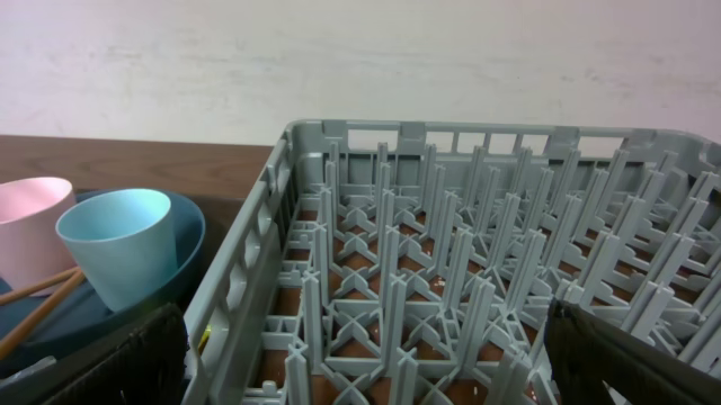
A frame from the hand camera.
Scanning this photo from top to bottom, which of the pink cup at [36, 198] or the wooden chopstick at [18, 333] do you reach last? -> The wooden chopstick
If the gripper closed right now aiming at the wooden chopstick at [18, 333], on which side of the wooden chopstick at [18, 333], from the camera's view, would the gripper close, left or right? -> Right
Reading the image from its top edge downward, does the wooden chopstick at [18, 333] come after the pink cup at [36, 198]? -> Yes
